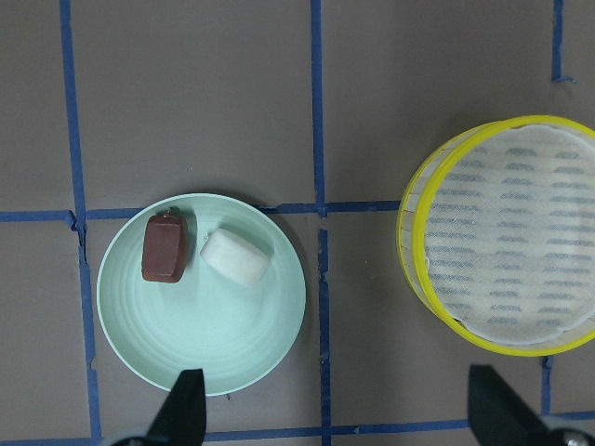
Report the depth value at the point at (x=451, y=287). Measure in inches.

16.7

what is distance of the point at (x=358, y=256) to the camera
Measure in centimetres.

45.4

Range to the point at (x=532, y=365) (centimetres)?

47.1

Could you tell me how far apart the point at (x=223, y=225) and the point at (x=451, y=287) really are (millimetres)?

236

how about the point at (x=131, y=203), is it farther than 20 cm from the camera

Yes

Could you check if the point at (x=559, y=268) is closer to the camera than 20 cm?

No

